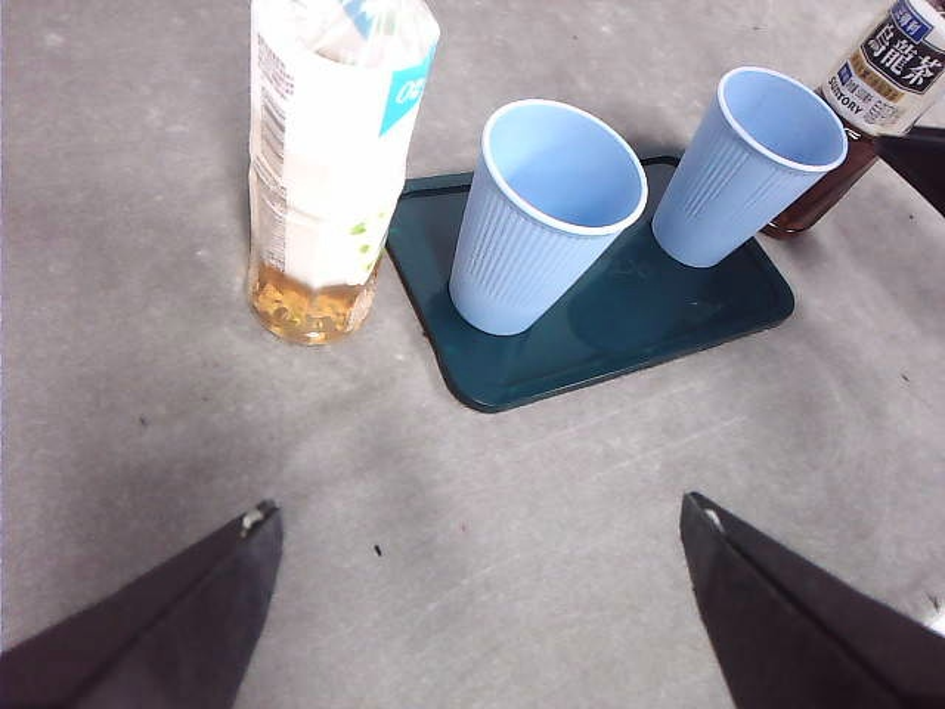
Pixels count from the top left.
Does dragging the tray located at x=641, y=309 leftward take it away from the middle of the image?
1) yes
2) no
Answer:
2
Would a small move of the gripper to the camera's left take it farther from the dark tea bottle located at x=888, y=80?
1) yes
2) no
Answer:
1
